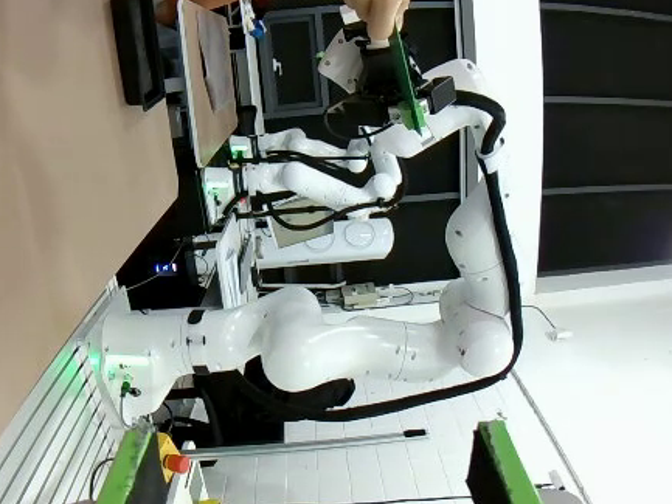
* **the PCB at 402,69 z distance from camera:** 2 ft
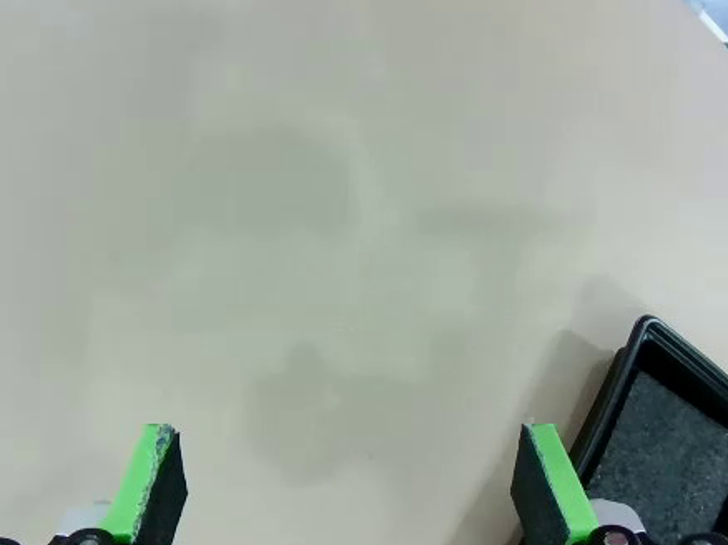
* **the black tray at 688,457 z distance from camera:** 1 ft
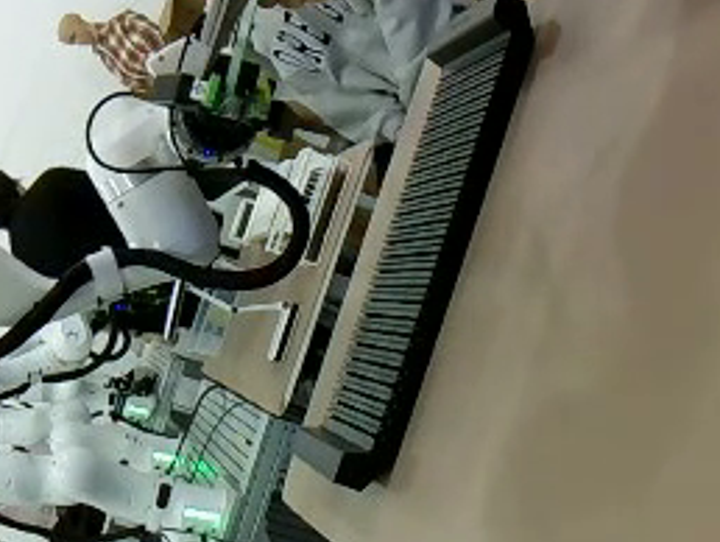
* **the point at 715,238 z distance from camera:** 2 ft
